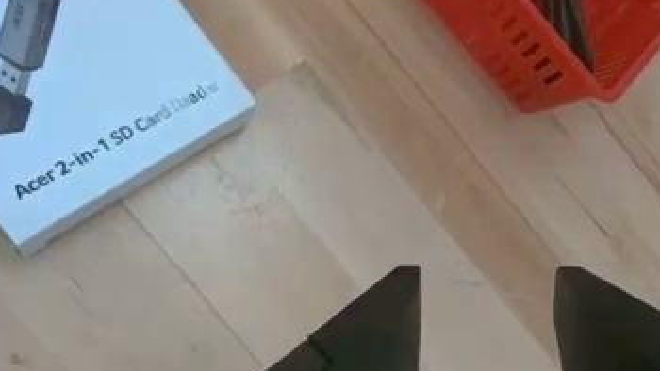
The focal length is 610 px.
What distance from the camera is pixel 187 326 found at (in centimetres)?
20.9

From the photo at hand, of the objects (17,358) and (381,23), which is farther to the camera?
(381,23)

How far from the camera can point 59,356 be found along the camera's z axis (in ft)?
0.643

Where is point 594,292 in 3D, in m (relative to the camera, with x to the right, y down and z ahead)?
(0.039, 0.016, 0.086)

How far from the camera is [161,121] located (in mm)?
206

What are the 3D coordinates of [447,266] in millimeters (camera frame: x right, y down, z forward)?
(48, 33, 243)

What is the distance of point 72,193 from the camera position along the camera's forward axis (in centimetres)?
19.3

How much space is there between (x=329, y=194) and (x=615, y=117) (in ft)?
0.536

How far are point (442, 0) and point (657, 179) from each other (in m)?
0.146

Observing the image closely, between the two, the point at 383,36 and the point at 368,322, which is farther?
the point at 383,36

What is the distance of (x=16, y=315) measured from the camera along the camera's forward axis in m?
0.196

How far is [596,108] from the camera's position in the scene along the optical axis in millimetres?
294

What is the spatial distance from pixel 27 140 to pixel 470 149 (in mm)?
164

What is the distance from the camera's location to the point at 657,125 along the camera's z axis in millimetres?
306

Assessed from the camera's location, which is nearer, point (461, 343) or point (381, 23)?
point (461, 343)

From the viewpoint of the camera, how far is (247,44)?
0.244 metres
